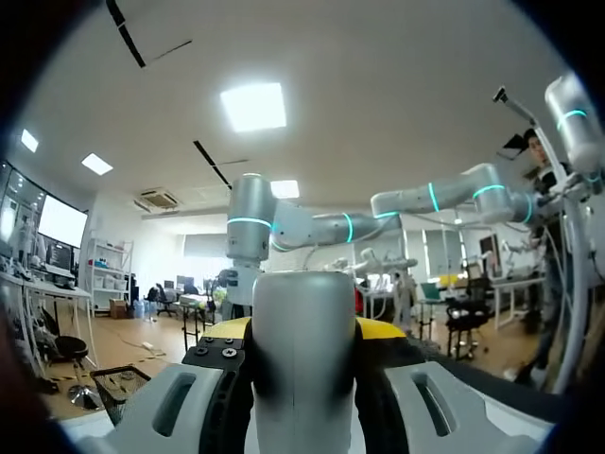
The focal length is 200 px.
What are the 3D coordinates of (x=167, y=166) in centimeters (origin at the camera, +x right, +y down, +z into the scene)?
(-212.6, -102.4, 238.4)

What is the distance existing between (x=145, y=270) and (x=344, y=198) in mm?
5217

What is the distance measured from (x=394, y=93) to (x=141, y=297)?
20.429 ft

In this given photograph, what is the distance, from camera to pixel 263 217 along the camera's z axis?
40.9 cm

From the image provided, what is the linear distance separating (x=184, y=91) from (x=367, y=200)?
141.79 inches

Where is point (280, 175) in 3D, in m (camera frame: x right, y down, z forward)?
(-0.420, -0.912, 3.003)

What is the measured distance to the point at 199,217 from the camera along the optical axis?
4.154 meters

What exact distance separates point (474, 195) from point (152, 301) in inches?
197.02

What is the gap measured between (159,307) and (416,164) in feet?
21.157

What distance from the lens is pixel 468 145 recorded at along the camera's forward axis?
1.943 metres

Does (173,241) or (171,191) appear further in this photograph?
(173,241)

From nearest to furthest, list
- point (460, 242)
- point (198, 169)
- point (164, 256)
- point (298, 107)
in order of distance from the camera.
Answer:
1. point (298, 107)
2. point (198, 169)
3. point (460, 242)
4. point (164, 256)

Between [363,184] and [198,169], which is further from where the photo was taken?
[363,184]

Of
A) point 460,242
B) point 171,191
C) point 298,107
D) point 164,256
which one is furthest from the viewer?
point 164,256

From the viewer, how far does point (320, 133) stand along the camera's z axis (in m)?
2.134

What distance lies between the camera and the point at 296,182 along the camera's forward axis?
10.553 feet

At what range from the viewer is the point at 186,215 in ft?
13.202

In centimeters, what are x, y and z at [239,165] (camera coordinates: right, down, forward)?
(-97.2, -99.2, 264.3)

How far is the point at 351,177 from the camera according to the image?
10.142 ft

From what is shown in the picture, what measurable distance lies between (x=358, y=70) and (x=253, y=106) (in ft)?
3.395

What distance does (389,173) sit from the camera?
9.556ft

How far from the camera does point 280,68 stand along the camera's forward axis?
4.145 feet

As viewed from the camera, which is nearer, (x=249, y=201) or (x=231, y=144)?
(x=249, y=201)
